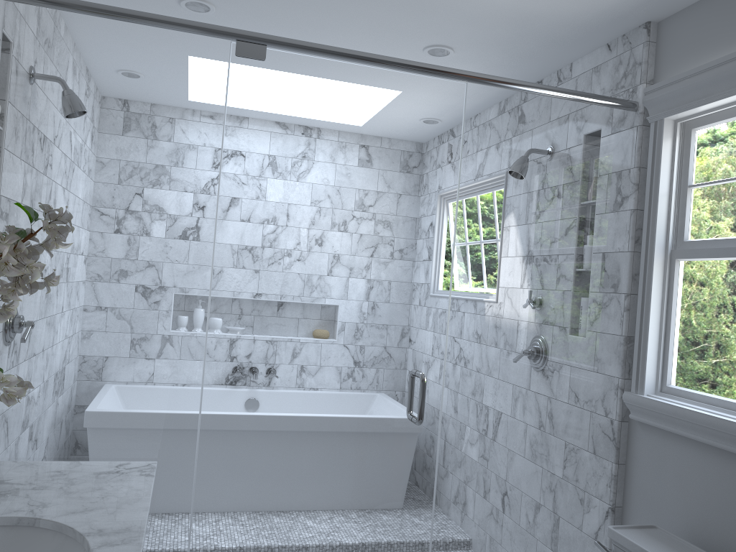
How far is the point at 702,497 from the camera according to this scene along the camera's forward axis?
2063mm

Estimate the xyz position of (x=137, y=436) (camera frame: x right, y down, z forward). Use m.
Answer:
(-1.78, 1.24, 4.93)

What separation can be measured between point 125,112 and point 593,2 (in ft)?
18.8

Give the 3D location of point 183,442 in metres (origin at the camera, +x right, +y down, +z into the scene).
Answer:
(-1.42, 1.28, 4.92)

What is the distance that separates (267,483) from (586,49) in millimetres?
3759

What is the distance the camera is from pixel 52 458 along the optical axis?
199 inches

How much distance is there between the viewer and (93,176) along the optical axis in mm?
6518

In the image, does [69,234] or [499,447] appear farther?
[69,234]

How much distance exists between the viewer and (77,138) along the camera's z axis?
613cm

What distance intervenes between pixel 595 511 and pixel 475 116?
13.9 ft

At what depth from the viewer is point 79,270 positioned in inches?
233

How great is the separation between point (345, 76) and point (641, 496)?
5217 millimetres

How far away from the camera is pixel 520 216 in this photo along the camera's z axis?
611 centimetres

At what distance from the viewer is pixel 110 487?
64.9 inches

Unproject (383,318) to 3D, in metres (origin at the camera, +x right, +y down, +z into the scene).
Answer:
(0.16, 0.43, 6.49)

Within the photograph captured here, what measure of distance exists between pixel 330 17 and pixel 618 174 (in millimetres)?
4182

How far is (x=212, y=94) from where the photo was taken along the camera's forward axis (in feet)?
22.8

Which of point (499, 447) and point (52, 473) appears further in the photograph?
point (499, 447)

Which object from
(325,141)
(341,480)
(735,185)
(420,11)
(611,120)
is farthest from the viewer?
(735,185)

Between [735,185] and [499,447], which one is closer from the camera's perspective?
[499,447]

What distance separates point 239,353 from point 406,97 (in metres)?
3.18

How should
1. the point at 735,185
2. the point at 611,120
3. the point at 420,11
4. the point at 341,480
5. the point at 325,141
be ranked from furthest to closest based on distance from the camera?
the point at 735,185
the point at 325,141
the point at 611,120
the point at 341,480
the point at 420,11

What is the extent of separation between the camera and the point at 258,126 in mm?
7085
